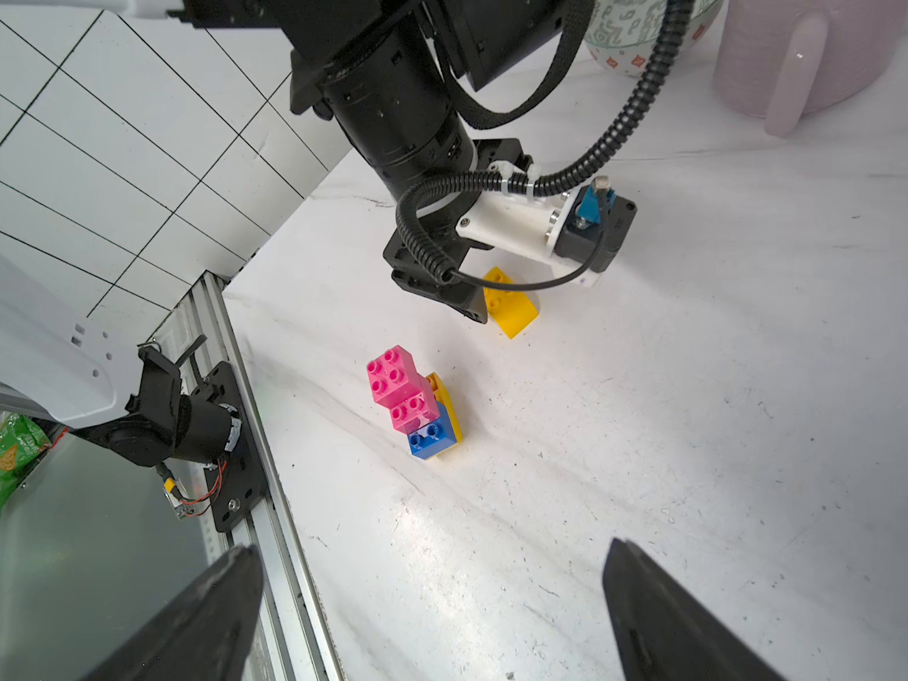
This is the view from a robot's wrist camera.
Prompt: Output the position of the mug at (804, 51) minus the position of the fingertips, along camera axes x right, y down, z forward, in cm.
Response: (22.7, -21.7, 14.0)

